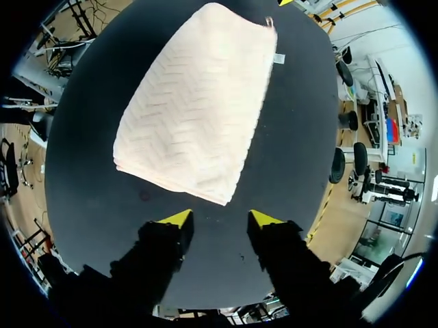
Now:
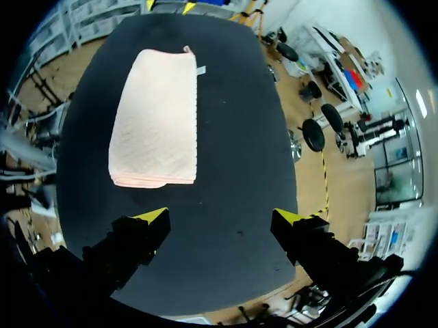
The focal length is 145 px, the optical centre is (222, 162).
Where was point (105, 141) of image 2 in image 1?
[123, 99]
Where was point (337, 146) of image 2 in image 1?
[348, 183]
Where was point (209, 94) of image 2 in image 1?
[275, 91]
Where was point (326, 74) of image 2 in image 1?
[368, 111]
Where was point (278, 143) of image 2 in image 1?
[318, 178]
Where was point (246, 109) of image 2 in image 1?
[306, 128]
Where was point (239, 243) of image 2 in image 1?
[237, 265]
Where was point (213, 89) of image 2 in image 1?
[281, 86]
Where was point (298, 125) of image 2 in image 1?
hidden
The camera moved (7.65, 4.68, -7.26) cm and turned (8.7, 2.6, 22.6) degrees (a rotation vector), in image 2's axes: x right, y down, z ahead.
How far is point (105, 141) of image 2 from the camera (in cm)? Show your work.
Match in image 1: (123, 99)
Lens distortion: too large to triangulate
Depth by eye ≈ 25.4 cm
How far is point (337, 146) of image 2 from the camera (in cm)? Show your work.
Match in image 1: (348, 183)
Lens distortion: too large to triangulate
Depth by eye ≈ 168.9 cm
